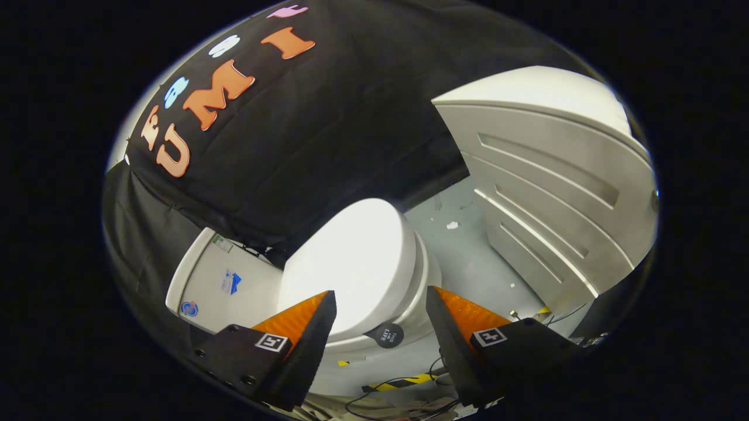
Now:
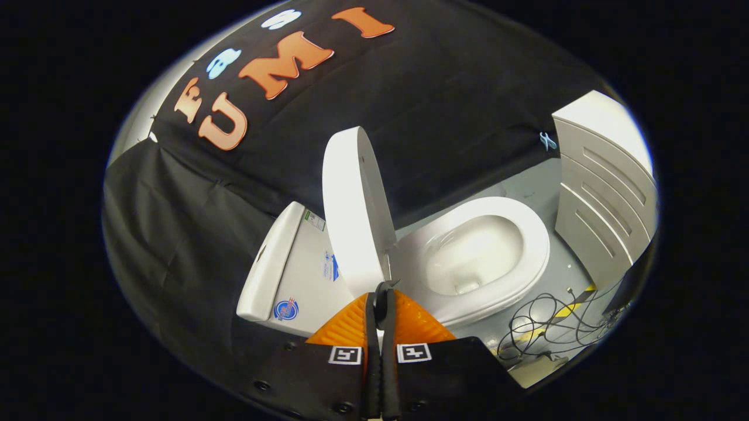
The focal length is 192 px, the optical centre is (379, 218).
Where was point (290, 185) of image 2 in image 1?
[232, 209]
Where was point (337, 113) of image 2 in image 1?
[258, 139]
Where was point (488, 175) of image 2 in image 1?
[422, 187]
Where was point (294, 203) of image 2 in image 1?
[205, 229]
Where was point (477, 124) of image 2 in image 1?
[400, 134]
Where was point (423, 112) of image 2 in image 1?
[337, 129]
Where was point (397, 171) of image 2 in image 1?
[321, 190]
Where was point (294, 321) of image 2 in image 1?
[195, 317]
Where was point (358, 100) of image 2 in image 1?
[275, 125]
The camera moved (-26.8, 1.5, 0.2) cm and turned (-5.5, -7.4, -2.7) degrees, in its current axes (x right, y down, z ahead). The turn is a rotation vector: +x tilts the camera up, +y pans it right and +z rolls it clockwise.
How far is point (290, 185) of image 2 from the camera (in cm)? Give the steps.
Same point in image 1: (232, 209)
Lens distortion: too large to triangulate
Depth ≈ 100.3 cm
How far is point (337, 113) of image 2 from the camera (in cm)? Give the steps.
Same point in image 1: (258, 139)
Lens distortion: too large to triangulate
Depth ≈ 72.0 cm
